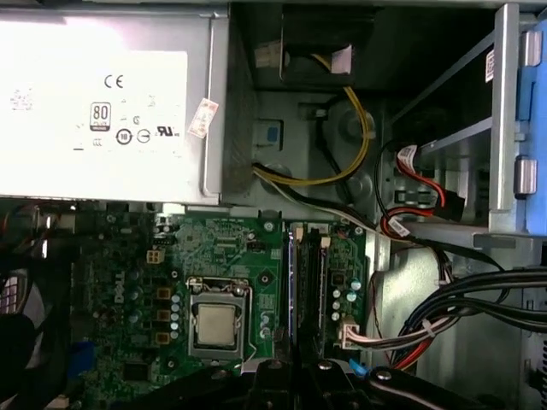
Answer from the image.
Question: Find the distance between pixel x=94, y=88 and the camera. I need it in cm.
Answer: Approximately 13.8cm

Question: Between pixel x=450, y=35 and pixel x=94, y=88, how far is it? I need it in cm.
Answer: Approximately 15.8cm

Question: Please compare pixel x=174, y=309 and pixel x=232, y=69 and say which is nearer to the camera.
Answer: Pixel x=232, y=69

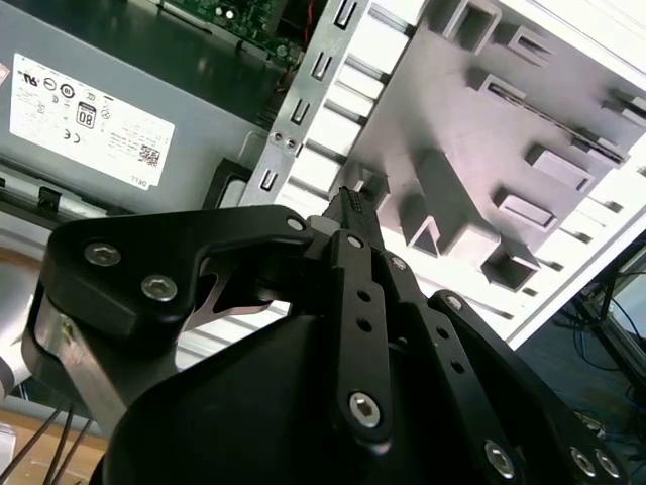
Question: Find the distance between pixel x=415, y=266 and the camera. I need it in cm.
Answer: Approximately 42.9cm

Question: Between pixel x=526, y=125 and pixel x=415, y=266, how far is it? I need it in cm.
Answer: Approximately 17.1cm

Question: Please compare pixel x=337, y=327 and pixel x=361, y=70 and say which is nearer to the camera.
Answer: Pixel x=337, y=327

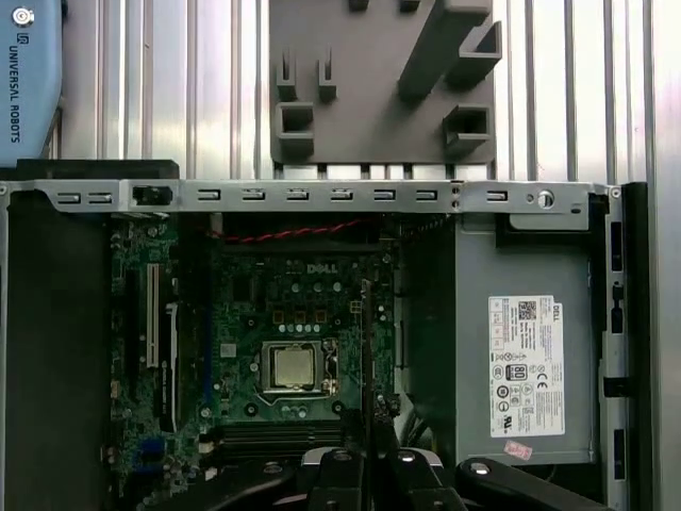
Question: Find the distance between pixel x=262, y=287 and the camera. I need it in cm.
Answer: Approximately 36.6cm

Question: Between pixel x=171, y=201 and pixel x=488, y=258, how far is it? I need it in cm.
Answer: Approximately 17.0cm

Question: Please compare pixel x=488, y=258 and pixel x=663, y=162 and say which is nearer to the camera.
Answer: Pixel x=488, y=258

